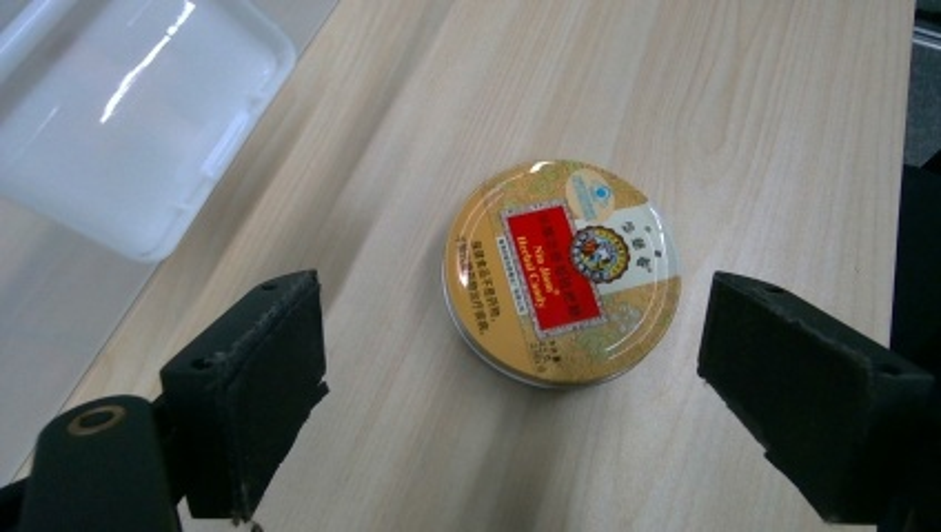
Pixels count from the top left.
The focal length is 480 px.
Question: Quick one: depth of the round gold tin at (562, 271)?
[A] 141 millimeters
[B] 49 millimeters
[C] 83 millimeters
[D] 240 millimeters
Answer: [A] 141 millimeters

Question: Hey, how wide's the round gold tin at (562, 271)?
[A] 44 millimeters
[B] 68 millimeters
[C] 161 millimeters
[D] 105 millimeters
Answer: [B] 68 millimeters

